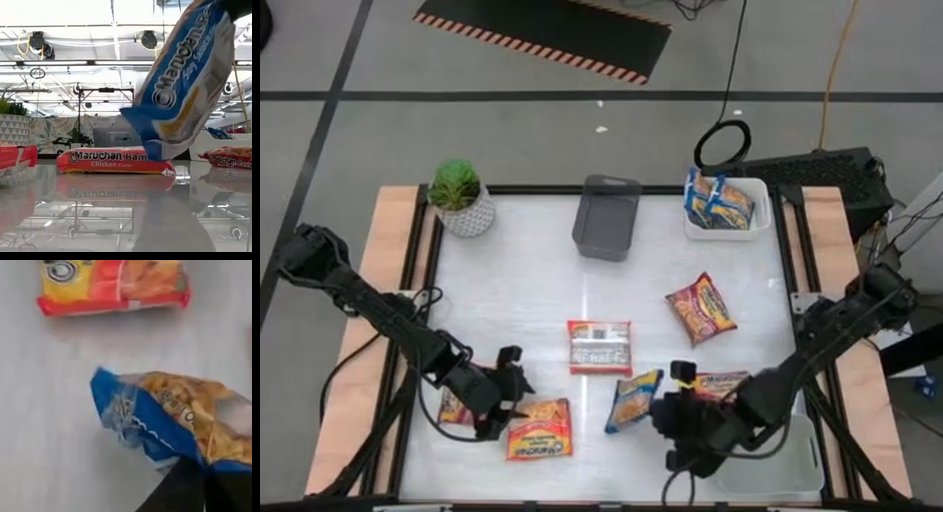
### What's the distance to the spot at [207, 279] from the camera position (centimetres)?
31.0

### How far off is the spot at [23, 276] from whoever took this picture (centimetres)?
29.7

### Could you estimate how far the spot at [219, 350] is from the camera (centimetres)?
27.8

